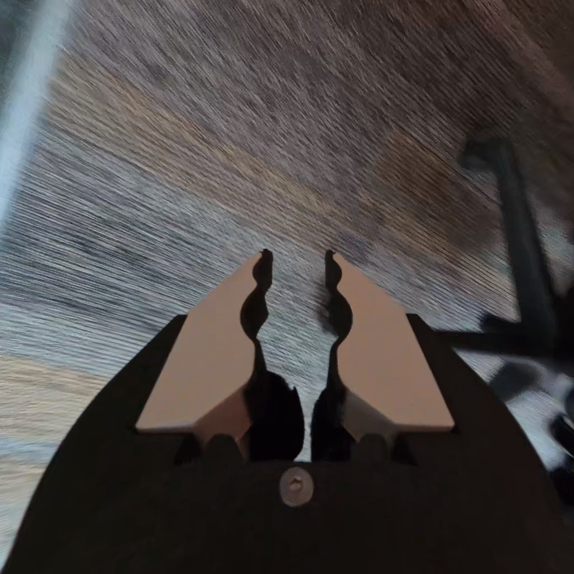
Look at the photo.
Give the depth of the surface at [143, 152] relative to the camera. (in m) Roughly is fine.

0.39

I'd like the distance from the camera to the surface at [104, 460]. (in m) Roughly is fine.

0.06

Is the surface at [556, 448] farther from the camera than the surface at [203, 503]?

Yes.

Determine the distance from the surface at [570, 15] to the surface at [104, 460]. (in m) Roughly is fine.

0.84

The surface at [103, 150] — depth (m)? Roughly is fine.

0.38

